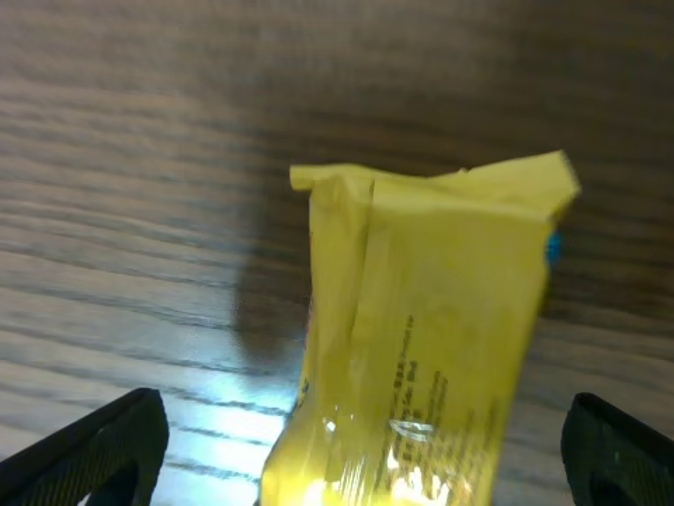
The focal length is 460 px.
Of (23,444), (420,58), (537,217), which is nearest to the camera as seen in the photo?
(537,217)

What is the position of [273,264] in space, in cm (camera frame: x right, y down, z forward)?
(-1.7, 0.3, 12.1)

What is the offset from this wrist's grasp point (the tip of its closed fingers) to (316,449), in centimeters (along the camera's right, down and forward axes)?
(-0.9, 0.8, 0.3)

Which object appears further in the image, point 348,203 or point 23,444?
point 23,444

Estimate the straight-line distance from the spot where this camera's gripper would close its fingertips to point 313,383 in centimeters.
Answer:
1.2

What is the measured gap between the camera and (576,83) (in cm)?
10.8

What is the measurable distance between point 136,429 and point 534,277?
0.082 meters

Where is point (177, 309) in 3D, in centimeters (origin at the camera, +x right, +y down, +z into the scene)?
(-4.3, 1.5, 12.5)

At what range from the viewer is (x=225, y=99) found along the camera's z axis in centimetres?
11.7

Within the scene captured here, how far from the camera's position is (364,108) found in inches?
4.49

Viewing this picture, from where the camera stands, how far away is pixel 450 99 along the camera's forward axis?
112mm

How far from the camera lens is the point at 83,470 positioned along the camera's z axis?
0.236ft

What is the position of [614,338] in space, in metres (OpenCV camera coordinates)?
(0.072, 0.022, 0.114)

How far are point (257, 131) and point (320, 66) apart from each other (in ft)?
0.074

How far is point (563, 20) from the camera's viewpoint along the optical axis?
10.7 cm

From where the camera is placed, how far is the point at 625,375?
115 millimetres

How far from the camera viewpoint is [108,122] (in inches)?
4.78

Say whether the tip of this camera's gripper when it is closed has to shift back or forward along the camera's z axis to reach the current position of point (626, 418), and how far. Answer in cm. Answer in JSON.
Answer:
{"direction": "back", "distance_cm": 1.8}

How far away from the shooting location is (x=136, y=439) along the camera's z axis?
0.087 m

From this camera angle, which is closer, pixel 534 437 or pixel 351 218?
pixel 351 218

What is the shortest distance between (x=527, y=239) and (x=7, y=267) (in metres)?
0.135

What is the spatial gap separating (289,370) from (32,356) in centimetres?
7.3

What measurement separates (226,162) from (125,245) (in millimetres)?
36

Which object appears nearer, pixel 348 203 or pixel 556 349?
pixel 348 203

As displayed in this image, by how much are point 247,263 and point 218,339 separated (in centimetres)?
2.3

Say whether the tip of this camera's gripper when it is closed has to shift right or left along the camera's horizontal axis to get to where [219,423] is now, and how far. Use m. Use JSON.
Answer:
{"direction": "left", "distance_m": 0.037}

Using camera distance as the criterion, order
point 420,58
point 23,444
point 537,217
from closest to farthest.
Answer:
1. point 537,217
2. point 420,58
3. point 23,444
